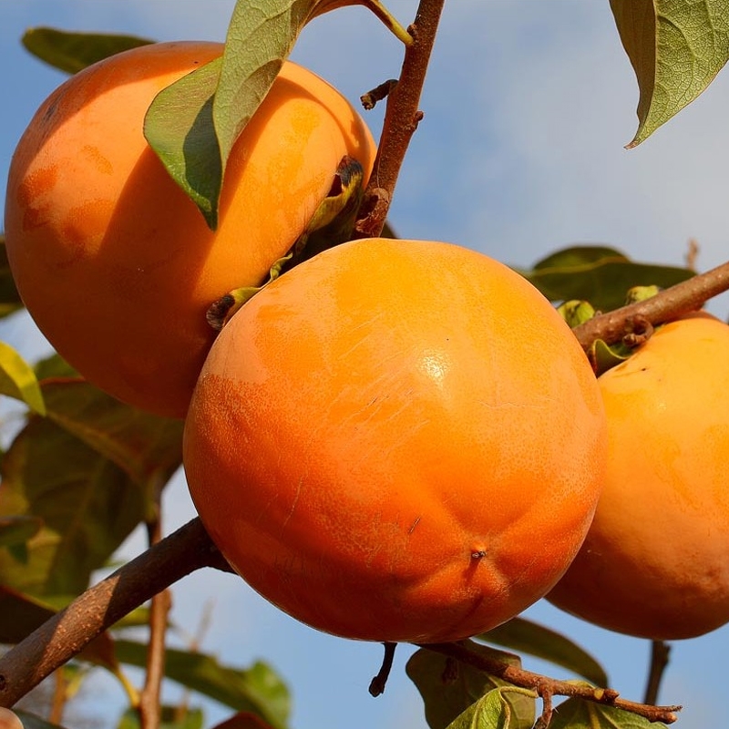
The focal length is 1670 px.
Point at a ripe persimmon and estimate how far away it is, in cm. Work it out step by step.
Position in the image: (395, 443)
Endpoints: (188, 414), (600, 468)
Size in pixels = sqrt((600 - 188)^2 + (468 - 414)^2) = 416 px
Real size: about 6.8 cm
Depth = focal length * real size / size in pixels = 1670 * 6.8 / 416 = 27.3 cm
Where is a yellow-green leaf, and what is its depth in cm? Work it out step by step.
Position in the image: (547, 647)
Endpoints: (494, 628), (607, 676)
Size in pixels = sqrt((607 - 494)^2 + (676 - 628)^2) = 123 px
Real size: about 3.0 cm
Depth = focal length * real size / size in pixels = 1670 * 3.0 / 123 = 40.7 cm
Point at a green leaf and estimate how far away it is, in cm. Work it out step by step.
Position in the image: (598, 275)
Endpoints: (519, 272), (691, 275)
Size in pixels = sqrt((691 - 519)^2 + (275 - 272)^2) = 172 px
Real size: about 4.6 cm
Depth = focal length * real size / size in pixels = 1670 * 4.6 / 172 = 44.7 cm
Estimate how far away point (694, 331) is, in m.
0.346
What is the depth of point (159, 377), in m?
0.309
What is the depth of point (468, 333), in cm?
27.3
